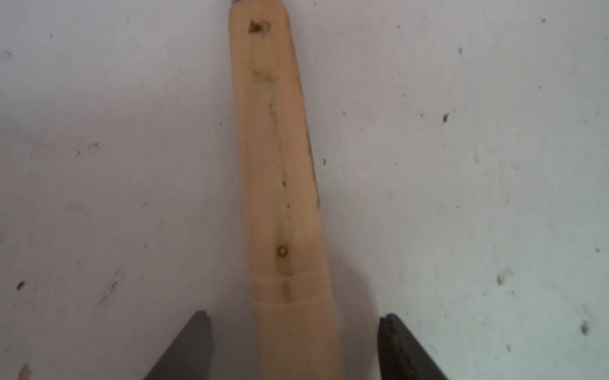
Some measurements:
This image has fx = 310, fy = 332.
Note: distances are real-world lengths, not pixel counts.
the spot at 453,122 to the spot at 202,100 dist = 9.0 centimetres
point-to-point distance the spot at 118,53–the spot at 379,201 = 10.4 centimetres
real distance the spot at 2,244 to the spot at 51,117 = 4.2 centimetres
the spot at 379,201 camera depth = 10.8 centimetres
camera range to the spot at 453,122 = 11.1 centimetres
